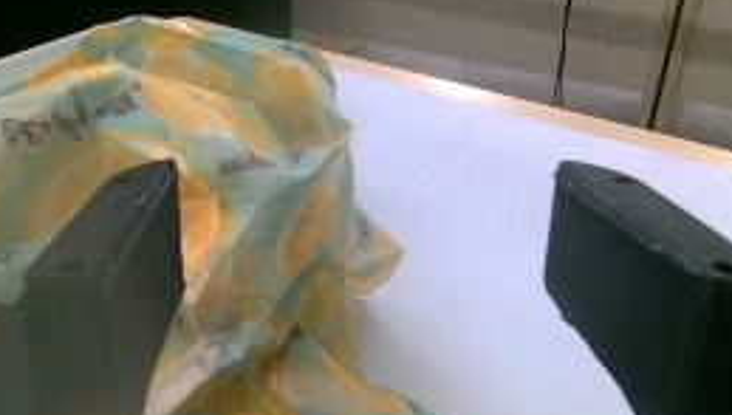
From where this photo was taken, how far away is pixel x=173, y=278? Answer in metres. It's about 0.10 m away.
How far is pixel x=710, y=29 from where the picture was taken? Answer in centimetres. 138 cm, roughly.
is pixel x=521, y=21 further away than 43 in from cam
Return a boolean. True
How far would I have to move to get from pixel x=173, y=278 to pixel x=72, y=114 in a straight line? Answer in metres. Looks like 0.07 m.
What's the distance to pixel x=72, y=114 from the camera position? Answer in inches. It's roughly 6 in from the lens.
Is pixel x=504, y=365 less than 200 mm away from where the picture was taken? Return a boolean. False
